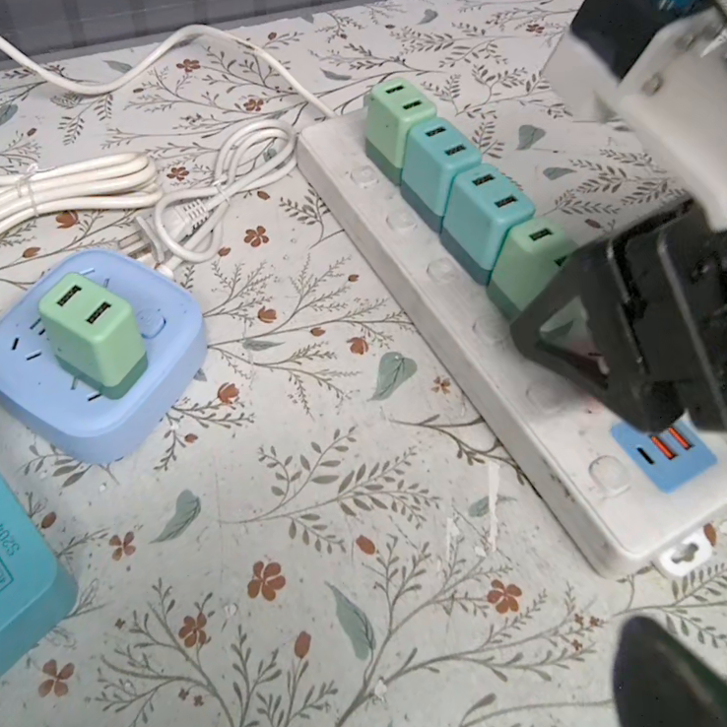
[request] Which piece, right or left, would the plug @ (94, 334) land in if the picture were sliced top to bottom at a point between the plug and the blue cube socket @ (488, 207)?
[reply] left
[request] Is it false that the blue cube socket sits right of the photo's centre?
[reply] no
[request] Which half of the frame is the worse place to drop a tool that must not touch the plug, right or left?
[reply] left
